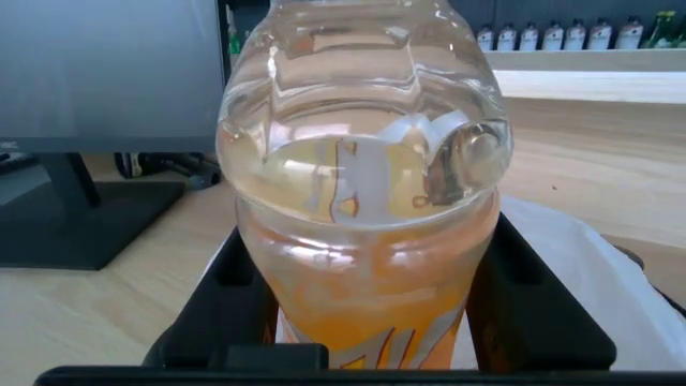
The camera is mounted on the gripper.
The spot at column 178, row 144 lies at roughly 36 centimeters from the camera.
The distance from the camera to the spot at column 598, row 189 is 36 centimeters.
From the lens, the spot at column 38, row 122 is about 38 centimeters away.
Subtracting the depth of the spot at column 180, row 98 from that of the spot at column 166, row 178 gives 19 centimeters.
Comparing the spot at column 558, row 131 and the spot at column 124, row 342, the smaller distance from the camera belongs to the spot at column 124, row 342.
